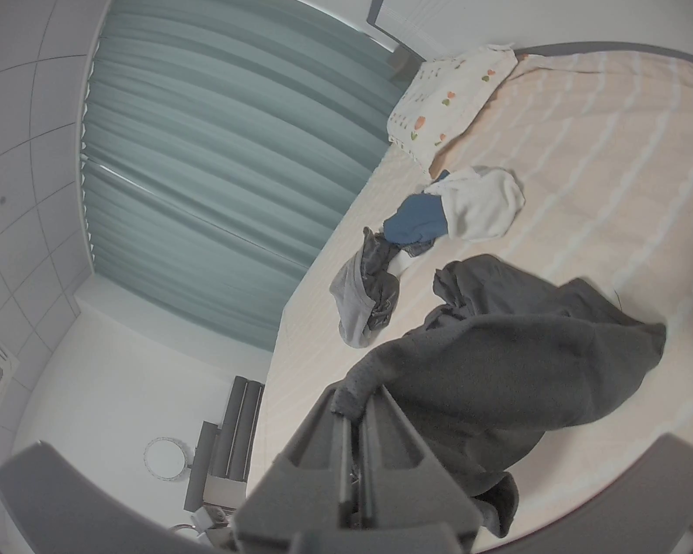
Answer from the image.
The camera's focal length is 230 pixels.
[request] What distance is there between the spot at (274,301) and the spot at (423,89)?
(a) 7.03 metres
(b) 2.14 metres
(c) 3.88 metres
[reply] b
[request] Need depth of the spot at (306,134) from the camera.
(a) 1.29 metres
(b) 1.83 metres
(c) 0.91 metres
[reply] a
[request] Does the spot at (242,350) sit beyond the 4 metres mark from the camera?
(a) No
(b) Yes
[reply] a
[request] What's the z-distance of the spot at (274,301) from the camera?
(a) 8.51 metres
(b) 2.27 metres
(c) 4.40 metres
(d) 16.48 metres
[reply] b
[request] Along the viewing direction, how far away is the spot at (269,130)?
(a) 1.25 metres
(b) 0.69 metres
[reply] a
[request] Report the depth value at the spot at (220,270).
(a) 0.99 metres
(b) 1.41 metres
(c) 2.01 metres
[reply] c
